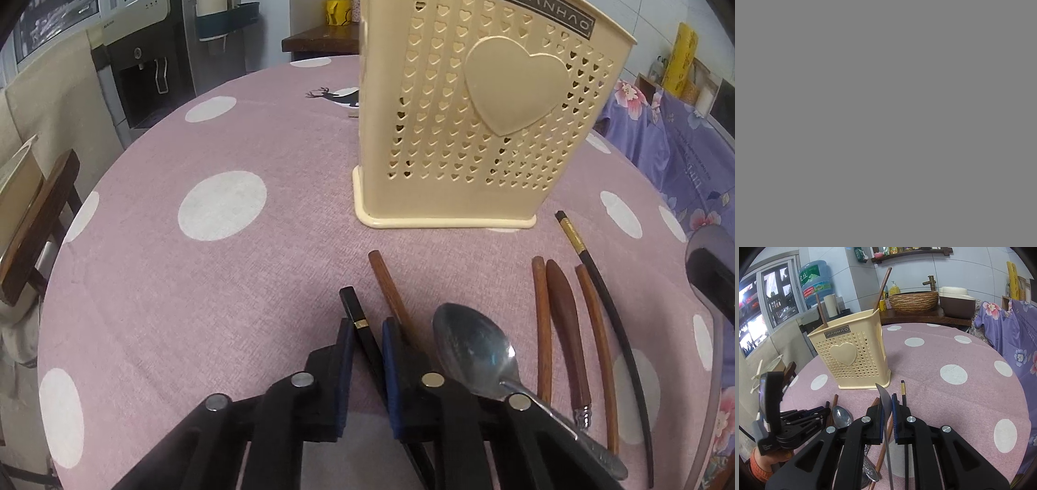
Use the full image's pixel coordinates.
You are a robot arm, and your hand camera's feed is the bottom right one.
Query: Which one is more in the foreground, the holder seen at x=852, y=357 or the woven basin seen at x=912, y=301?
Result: The closer one is the holder.
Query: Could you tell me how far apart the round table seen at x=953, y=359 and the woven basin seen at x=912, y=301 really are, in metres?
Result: Estimated: 0.52 metres.
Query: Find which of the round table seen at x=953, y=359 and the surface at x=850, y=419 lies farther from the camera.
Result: Probably the round table seen at x=953, y=359.
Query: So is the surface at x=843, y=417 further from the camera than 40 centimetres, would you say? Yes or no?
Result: No
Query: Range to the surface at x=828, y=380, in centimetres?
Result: 31 centimetres, roughly.
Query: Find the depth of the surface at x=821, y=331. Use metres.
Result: That's 0.17 metres.
